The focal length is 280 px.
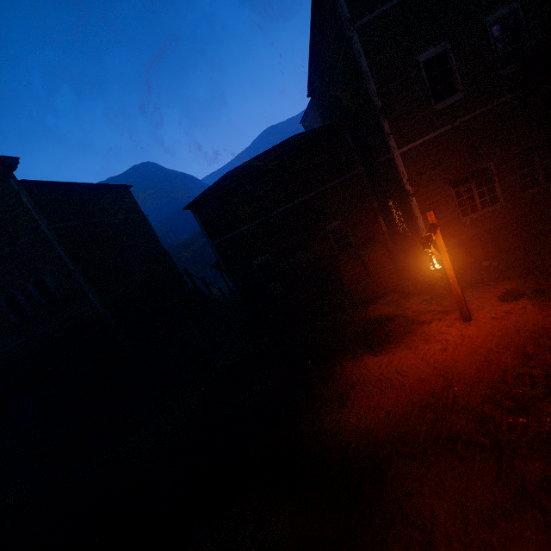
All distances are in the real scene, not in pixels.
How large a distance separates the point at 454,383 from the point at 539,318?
113 inches

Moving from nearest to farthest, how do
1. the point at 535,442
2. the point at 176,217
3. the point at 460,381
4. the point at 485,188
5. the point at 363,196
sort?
1. the point at 535,442
2. the point at 460,381
3. the point at 485,188
4. the point at 363,196
5. the point at 176,217

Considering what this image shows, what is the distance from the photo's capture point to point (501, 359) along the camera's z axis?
6.22 m

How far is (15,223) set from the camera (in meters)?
12.5

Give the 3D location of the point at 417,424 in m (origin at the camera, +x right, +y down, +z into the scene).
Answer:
(2.95, 3.10, 5.75)

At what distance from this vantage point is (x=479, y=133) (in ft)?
29.6

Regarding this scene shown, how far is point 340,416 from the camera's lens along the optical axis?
269 inches

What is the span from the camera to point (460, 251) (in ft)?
33.6

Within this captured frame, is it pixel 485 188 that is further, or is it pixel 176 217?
pixel 176 217

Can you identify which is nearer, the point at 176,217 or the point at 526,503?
the point at 526,503

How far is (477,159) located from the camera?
9227 mm

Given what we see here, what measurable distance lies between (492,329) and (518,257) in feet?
12.7

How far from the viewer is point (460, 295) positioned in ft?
24.9

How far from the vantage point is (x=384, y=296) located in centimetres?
1145

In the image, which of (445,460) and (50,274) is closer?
(445,460)

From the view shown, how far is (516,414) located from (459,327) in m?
3.04

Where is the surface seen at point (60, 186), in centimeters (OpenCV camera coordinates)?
(-1095, -454, 1405)

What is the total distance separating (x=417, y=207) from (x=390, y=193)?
2140mm

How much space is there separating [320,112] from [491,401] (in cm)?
1909

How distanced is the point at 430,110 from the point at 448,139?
113cm

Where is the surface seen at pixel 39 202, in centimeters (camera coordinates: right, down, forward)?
(-1078, -332, 1256)

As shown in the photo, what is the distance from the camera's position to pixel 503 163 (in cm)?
919

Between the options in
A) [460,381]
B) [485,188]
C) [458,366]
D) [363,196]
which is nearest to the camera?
[460,381]
